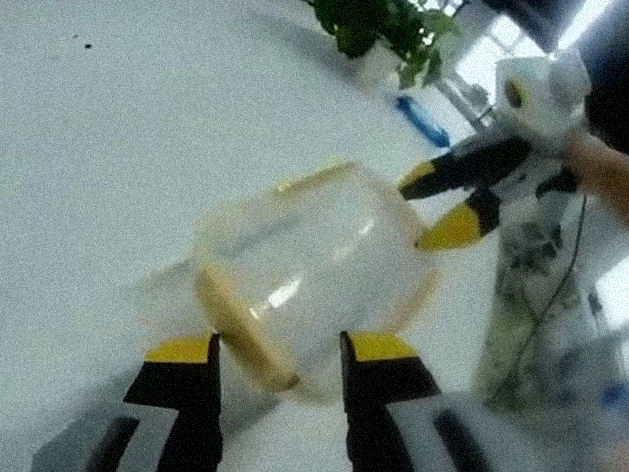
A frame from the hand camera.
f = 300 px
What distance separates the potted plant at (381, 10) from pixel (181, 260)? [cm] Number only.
57.8

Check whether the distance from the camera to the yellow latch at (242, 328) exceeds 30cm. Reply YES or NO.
NO

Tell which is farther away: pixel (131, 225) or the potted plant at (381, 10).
potted plant at (381, 10)

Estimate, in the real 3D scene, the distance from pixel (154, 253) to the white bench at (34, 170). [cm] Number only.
11.7

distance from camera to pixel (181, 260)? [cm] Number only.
18.5

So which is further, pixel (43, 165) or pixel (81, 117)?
pixel (81, 117)

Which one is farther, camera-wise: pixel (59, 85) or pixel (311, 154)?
pixel (311, 154)

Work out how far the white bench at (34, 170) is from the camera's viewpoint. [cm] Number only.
13.6

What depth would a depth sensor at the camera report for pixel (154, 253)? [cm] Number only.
17.5

